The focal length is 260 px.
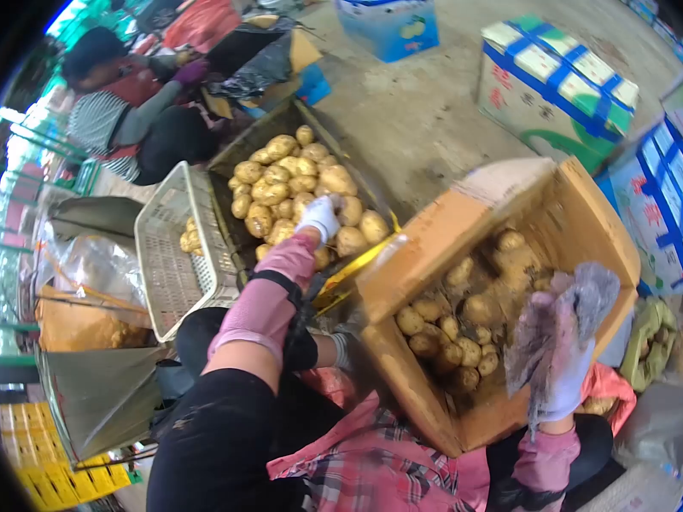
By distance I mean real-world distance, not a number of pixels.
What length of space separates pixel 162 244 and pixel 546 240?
4.354 ft

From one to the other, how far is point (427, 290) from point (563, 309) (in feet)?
1.68

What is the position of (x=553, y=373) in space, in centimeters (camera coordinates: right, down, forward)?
(20.6, 11.2, 17.5)

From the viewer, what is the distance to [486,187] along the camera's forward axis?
39.3 centimetres

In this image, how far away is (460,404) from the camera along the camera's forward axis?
0.48m

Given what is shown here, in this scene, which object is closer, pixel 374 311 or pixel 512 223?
pixel 374 311

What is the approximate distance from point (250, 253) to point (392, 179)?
1.600 feet

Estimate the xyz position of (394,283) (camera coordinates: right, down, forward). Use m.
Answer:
(0.081, 0.041, 0.397)

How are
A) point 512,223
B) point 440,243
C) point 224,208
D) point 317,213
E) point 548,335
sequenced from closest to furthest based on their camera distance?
1. point 548,335
2. point 440,243
3. point 317,213
4. point 512,223
5. point 224,208

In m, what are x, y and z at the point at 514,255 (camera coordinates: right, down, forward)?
(0.489, -0.011, 0.629)

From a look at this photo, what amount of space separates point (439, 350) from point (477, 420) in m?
0.21

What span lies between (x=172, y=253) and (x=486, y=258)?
1161mm

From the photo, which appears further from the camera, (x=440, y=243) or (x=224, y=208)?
(x=224, y=208)

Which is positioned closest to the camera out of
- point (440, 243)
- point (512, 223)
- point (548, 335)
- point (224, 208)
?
point (548, 335)

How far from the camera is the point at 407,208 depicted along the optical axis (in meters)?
0.77

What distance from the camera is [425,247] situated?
400 mm

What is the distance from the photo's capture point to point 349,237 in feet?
2.00

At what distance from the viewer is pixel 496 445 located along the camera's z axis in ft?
0.95

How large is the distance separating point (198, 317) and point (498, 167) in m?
0.59

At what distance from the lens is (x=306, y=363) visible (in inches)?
20.76

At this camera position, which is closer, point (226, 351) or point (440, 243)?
point (226, 351)

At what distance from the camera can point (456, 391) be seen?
20.65 inches

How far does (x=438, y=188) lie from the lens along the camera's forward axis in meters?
0.75
